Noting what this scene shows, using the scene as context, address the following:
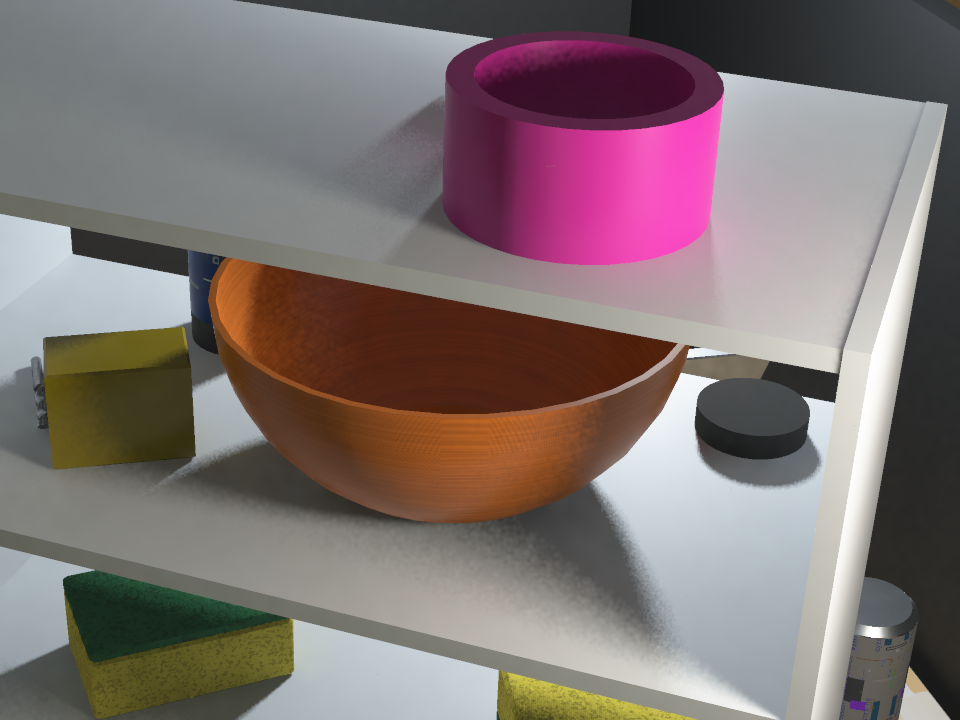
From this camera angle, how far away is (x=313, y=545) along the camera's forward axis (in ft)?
2.280

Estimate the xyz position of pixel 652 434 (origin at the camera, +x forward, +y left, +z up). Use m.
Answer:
(0.776, -0.076, -0.033)

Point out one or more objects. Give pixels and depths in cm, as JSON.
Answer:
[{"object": "sponge", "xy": [166, 643], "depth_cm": 81.4}, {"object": "block", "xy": [119, 397], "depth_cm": 72.4}]

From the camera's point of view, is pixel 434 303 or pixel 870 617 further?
pixel 870 617

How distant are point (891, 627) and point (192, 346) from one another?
404mm

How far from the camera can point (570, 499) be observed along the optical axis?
72.9 cm

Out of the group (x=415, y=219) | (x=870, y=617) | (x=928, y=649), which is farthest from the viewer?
(x=928, y=649)

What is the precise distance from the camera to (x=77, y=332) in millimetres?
838

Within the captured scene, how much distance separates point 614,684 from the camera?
63.1 cm

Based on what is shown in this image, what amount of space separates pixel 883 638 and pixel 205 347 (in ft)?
1.299

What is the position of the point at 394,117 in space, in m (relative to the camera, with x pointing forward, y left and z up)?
(0.693, 0.034, 0.096)

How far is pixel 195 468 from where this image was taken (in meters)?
0.740

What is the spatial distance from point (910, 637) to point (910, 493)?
0.190m

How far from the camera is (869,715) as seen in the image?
96.8 centimetres

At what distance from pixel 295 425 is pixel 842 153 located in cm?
23.4

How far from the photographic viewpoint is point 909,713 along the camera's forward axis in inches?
42.75

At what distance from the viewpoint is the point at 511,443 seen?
0.635 m

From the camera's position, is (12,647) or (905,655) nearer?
(12,647)
